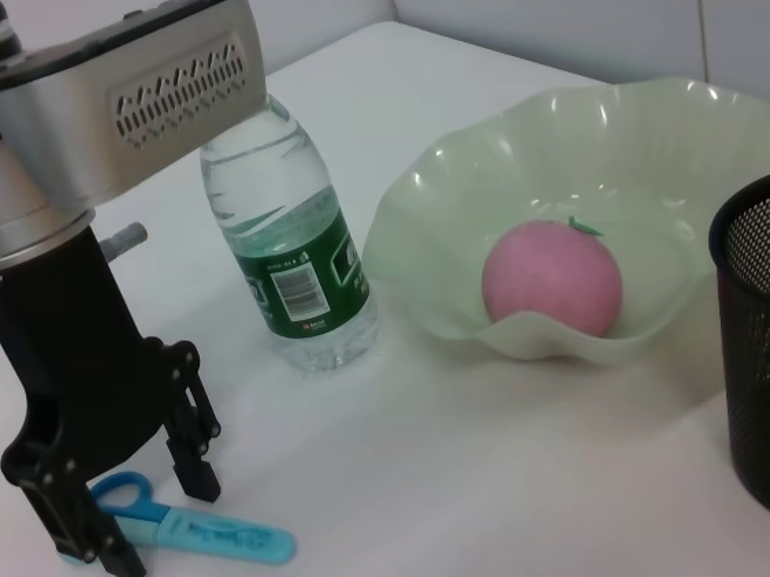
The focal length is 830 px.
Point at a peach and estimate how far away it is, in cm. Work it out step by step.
Position in the image: (553, 279)
Edges: (484, 265), (622, 285)
Span in pixels = sqrt((622 - 484)^2 + (285 - 265)^2) = 139 px
Actual span ≈ 6.2 cm
Distance from the camera = focal length * actual span / span in pixels = 830 * 6.2 / 139 = 37.0 cm
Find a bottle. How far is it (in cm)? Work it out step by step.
Position in the image: (290, 263)
Edges: (237, 263), (342, 212)
Span in pixels = sqrt((342 - 237)^2 + (263 - 212)^2) = 117 px
Actual span ≈ 5.8 cm
Distance from the camera = focal length * actual span / span in pixels = 830 * 5.8 / 117 = 41.1 cm
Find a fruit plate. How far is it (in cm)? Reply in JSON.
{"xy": [442, 302], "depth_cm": 42.0}
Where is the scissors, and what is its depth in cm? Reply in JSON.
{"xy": [189, 532], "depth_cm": 37.0}
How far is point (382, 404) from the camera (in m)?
0.408
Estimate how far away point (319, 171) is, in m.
0.396
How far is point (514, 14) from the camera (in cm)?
68.8
